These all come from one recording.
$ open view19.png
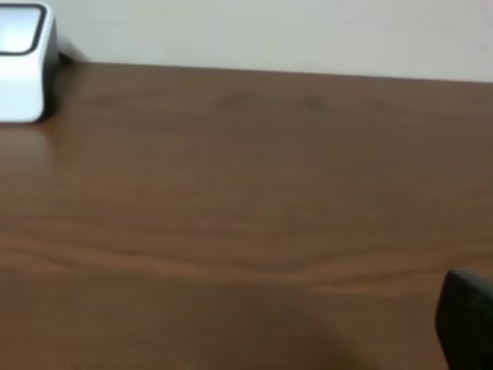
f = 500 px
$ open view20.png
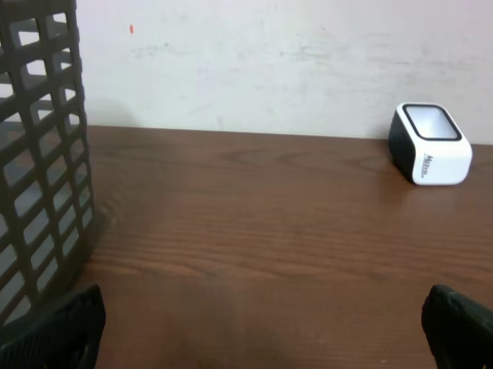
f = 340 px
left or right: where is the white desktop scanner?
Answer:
Right.
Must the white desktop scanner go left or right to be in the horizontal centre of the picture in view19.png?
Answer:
Right.
